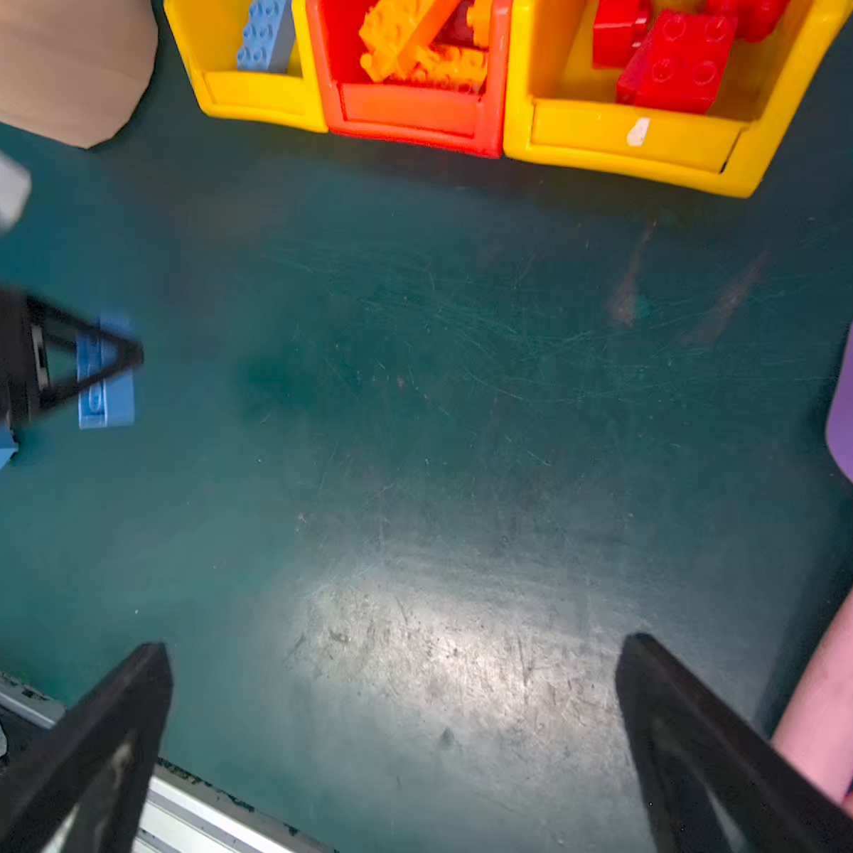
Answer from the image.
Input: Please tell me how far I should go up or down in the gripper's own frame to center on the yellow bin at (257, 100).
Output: up: 10.9 cm
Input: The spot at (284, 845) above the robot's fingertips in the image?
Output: no
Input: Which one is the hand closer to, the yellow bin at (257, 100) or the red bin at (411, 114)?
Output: the red bin
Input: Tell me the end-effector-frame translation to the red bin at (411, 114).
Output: right: 2.5 cm, up: 9.9 cm, forward: 25.6 cm
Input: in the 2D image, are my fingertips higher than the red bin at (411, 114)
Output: no
